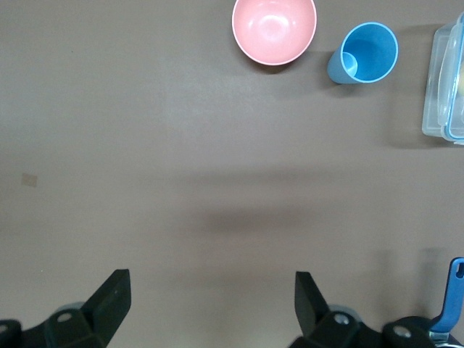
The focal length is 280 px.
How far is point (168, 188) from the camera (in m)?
0.548
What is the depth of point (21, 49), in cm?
50.7
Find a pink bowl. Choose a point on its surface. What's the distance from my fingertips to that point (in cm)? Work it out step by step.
Where the fingertips would meet: at (215, 277), depth ~ 16.4 cm
Pink bowl: at (274, 31), depth ~ 48.7 cm
Forward = object depth - fingertip depth = 48.7 - 16.4 = 32.3 cm
Right of the fingertips ~ 8.2 cm
Down from the fingertips ~ -31.1 cm
Distance = sqrt(forward**2 + right**2 + down**2) = sqrt(32.3**2 + 8.2**2 + (-31.1)**2) = 45.6 cm
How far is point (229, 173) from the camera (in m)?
0.541
